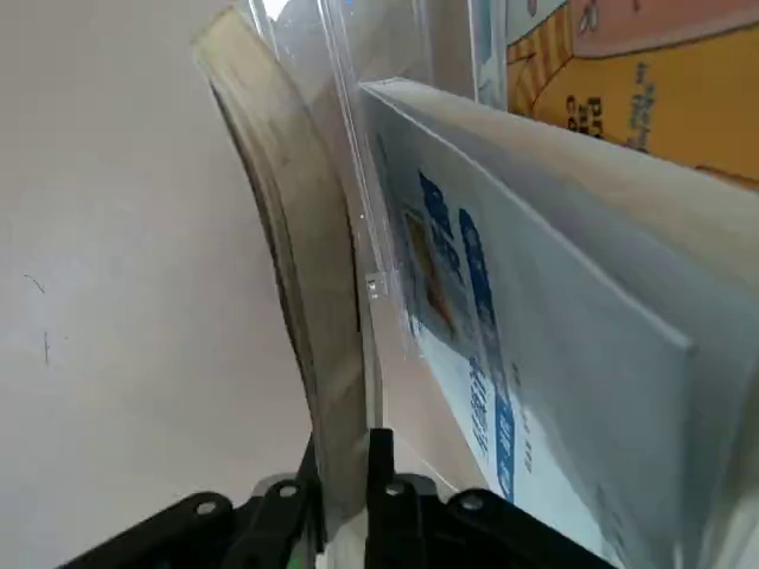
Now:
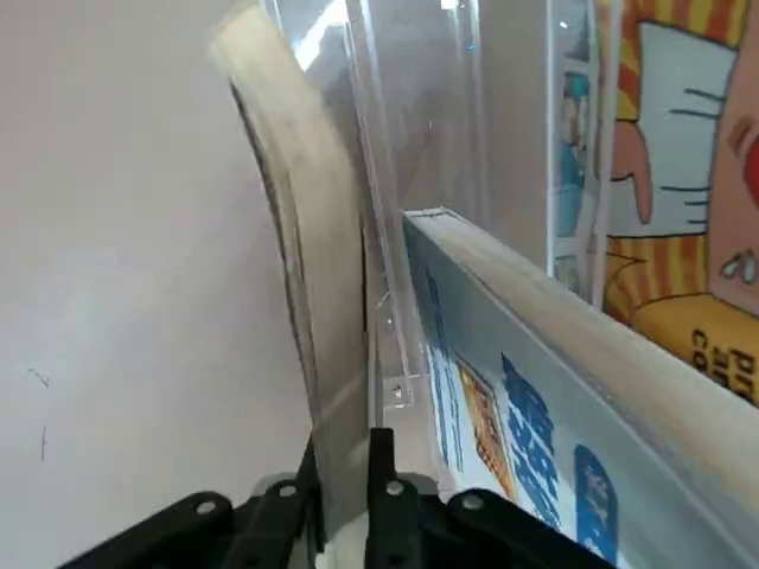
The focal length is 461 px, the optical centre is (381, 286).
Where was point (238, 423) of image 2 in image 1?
[226, 324]
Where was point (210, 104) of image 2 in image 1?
out of view
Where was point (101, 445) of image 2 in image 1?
[99, 349]
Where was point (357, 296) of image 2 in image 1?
moved
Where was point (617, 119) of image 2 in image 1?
out of view
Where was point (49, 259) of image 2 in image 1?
[31, 162]
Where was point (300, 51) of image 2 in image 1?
out of view
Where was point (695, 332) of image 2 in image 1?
[568, 99]
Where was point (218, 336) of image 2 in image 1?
[201, 236]
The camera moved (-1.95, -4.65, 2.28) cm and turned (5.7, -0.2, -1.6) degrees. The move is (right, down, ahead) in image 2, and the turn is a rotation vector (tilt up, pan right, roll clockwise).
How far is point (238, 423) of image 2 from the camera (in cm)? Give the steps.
Match in image 1: (226, 324)
Lens distortion: small
Corrected for the turn = (226, 324) rotated by (-5.7, 0.2, 1.6) degrees = (224, 366)
Shift in y = 366 - 423 = -57 px
Pixels from centre = 366 - 286 = 80 px
Depth = (focal length × move down - pixels from centre × move ahead) / shift = (461 × (-4.65) - 80 × 2.28) / (-57) = (-2143.65 - 182.4) / (-57) = -2326.05 / (-57) = 40.8 cm
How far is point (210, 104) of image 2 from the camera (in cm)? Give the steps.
Match in image 1: out of view, so can't triangulate
Estimated depth ≈ 28.6 cm
